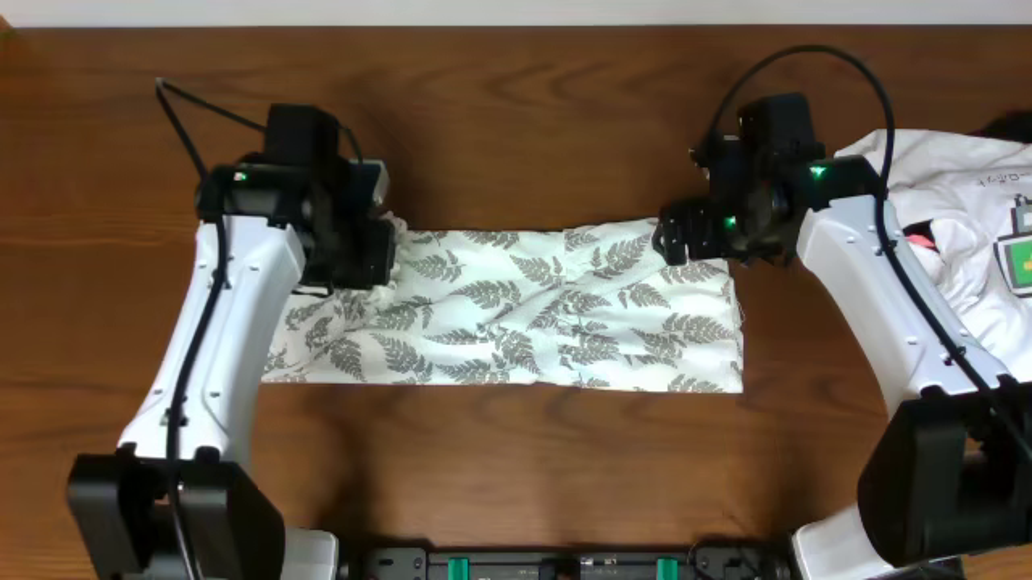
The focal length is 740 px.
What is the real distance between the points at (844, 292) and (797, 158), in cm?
15.2
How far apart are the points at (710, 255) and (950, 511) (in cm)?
35.0
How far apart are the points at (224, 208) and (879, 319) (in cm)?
45.6
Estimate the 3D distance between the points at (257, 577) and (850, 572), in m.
0.45
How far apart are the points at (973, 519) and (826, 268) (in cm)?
19.4
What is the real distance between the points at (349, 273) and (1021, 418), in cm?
53.7
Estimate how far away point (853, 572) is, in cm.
58.7
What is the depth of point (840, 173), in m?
0.58
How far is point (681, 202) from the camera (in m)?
0.76
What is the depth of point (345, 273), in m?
0.69
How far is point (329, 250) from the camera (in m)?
0.64
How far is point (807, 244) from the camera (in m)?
0.57
